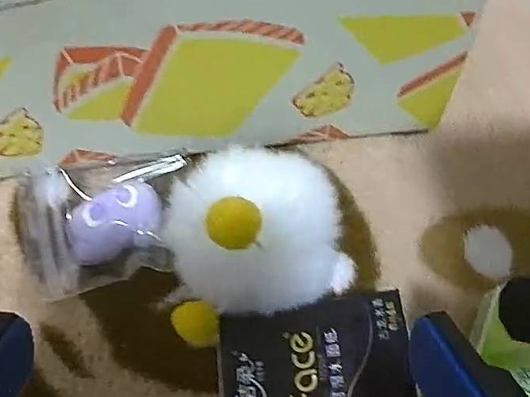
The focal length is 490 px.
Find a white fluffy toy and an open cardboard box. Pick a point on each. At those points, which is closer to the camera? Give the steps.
White fluffy toy: at (254, 236), depth ≈ 13.8 cm
Open cardboard box: at (167, 47), depth ≈ 15.9 cm
Compare the depths: 13.8 < 15.9
Closer: white fluffy toy
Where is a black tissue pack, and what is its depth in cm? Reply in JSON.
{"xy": [315, 368], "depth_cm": 14.6}
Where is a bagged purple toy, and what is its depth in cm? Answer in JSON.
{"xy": [110, 225], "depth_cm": 18.8}
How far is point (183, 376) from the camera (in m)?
0.168
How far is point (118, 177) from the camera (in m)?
0.204
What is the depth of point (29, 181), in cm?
20.2
